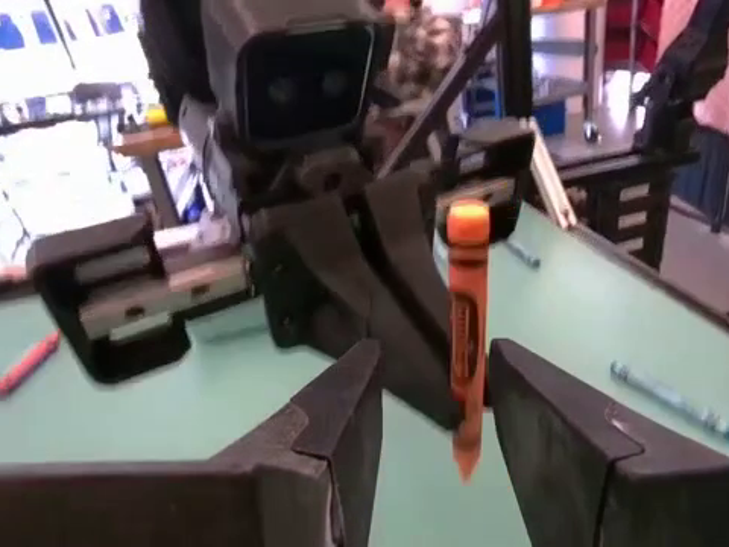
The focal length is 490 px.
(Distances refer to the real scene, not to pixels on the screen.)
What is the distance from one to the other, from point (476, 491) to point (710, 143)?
2.321 m

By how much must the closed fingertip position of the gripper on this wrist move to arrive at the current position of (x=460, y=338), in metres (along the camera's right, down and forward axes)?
(0.007, -0.005, 0.007)

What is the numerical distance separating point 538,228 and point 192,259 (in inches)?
19.01

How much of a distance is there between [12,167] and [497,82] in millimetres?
3851

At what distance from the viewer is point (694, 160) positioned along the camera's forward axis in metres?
0.674

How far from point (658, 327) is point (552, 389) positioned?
361 millimetres

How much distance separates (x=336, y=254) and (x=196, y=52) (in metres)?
0.126

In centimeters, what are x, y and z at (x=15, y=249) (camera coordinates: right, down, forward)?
(-217.9, -14.7, 317.8)

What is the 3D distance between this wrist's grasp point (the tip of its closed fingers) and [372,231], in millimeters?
71

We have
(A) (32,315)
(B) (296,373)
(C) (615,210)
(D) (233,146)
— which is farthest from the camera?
(C) (615,210)

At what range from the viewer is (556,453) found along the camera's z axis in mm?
71

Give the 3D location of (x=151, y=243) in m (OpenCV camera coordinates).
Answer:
(-0.067, -0.009, 0.159)

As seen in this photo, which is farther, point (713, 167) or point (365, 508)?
point (713, 167)

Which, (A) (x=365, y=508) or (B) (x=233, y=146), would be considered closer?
(A) (x=365, y=508)

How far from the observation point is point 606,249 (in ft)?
1.637

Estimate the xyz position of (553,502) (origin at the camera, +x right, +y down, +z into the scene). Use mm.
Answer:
(29, 35, 73)

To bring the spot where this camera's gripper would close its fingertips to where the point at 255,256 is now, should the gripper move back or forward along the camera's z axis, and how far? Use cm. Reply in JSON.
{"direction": "forward", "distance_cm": 5.1}

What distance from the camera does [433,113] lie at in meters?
0.598

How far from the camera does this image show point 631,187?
66.3 centimetres

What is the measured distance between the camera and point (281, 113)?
6.59 inches

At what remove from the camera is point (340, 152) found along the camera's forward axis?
0.621 ft

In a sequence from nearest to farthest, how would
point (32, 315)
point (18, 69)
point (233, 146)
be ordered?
1. point (233, 146)
2. point (32, 315)
3. point (18, 69)

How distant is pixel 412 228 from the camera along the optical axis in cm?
16.8

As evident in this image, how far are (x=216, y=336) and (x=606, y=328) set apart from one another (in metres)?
0.344

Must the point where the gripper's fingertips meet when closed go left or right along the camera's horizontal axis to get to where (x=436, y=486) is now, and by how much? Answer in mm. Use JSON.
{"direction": "right", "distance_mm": 27}

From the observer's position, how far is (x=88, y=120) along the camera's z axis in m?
3.358

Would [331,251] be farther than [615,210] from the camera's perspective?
No
